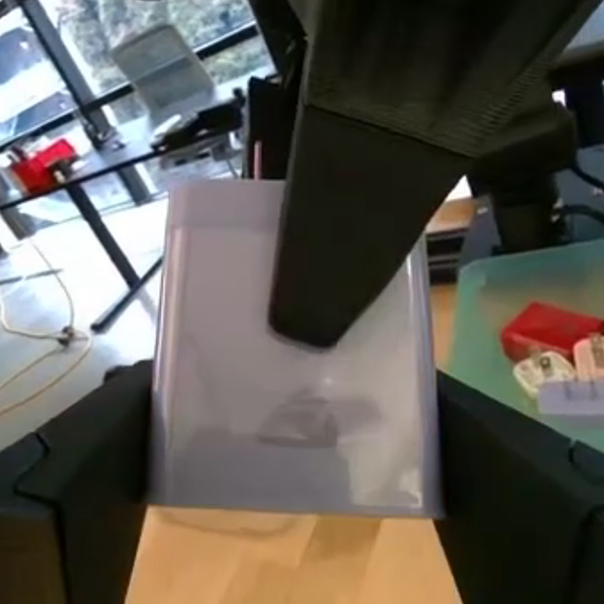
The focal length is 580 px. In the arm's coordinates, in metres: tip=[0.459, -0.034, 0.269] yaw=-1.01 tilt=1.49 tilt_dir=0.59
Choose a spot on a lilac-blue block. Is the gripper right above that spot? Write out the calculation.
Lilac-blue block: pixel (294, 409)
Where the gripper would land: (281, 388)
Gap right in the image ~ 0.004 m
Gap up in the image ~ -0.018 m
Image right, in the arm's axes = (cos(yaw), sin(yaw)) = (cos(-1.01), sin(-1.01)) = (0.532, -0.847)
Image up, in the arm's axes = (-sin(yaw), cos(yaw)) = (0.847, 0.532)
Move = gap right * image right + gap up * image up = 0.004 * (0.532, -0.847) + (-0.018) * (0.847, 0.532) = (-0.013, -0.013) m
Goal = tip + move = (0.459, -0.034) + (-0.013, -0.013) = (0.446, -0.047) m
Distance to move = sqrt((-0.013)**2 + (-0.013)**2) = 0.018 m
Lined up (within 0.02 m)? 0.018 < 0.02, so yes
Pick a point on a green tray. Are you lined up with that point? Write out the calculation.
Green tray: pixel (491, 319)
Where the gripper would land: (281, 388)
Gap right in the image ~ 0.126 m
Gap up in the image ~ 0.322 m
Image right, in the arm's axes = (cos(yaw), sin(yaw)) = (cos(-1.01), sin(-1.01)) = (0.532, -0.847)
Image up, in the arm's axes = (-sin(yaw), cos(yaw)) = (0.847, 0.532)
Move = gap right * image right + gap up * image up = 0.126 * (0.532, -0.847) + 0.322 * (0.847, 0.532) = (0.340, 0.065) m
Goal = tip + move = (0.459, -0.034) + (0.340, 0.065) = (0.799, 0.031) m
Distance to move = sqrt(0.340**2 + 0.065**2) = 0.346 m
Lined up (within 0.02 m)? 0.346 >= 0.02, so no
